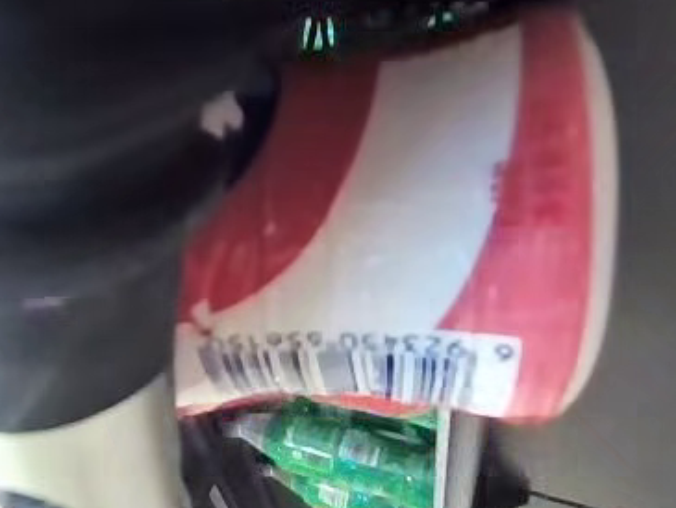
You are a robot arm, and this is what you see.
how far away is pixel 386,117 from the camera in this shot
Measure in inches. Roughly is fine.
~4 inches.
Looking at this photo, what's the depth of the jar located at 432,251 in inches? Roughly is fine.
~4 inches.
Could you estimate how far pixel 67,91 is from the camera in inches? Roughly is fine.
~2 inches.
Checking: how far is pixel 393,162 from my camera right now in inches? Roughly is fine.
~4 inches.
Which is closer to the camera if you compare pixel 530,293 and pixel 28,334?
Pixel 28,334.
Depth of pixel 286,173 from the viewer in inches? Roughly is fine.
~4 inches.
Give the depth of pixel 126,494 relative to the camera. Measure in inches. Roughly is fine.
~3 inches.
